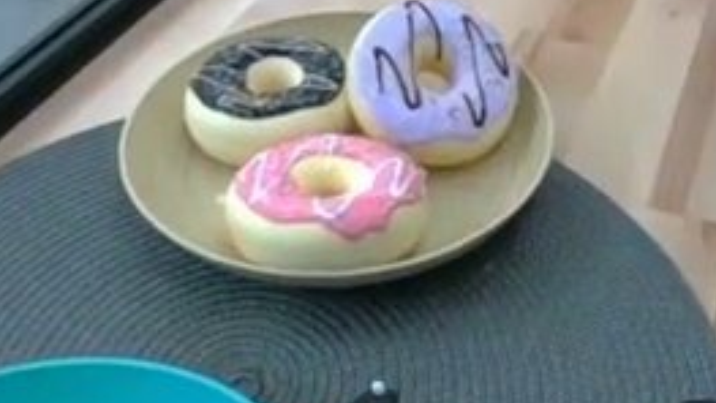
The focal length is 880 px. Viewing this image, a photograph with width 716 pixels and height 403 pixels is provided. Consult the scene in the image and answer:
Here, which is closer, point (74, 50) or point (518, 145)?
point (518, 145)

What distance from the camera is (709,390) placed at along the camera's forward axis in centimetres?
31.8

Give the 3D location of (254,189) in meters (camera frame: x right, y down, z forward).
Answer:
(-0.041, -0.004, 0.368)

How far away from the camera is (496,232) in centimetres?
39.2

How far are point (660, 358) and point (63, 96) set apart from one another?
341 mm

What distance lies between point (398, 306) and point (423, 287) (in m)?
0.015

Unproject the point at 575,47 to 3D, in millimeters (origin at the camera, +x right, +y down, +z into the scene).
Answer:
(126, -89, 507)

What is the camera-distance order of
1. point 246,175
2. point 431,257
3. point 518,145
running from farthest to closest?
1. point 518,145
2. point 246,175
3. point 431,257

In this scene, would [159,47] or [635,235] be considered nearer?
[635,235]

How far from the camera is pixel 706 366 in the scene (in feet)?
1.072

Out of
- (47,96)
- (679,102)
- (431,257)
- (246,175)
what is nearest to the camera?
(431,257)

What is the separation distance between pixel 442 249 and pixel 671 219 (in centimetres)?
12.0

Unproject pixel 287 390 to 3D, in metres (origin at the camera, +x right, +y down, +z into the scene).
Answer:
(-0.026, 0.072, 0.336)

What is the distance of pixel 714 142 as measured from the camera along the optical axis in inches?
17.09

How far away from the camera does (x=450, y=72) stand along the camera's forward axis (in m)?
0.423

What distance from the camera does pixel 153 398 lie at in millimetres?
315

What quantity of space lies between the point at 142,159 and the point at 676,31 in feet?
1.022

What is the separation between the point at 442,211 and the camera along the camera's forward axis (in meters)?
0.395

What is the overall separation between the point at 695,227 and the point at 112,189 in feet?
0.892

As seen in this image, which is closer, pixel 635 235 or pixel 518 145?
pixel 635 235

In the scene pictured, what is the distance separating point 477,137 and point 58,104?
22.9 cm

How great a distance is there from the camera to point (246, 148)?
1.361 feet

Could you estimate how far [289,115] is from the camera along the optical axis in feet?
1.357
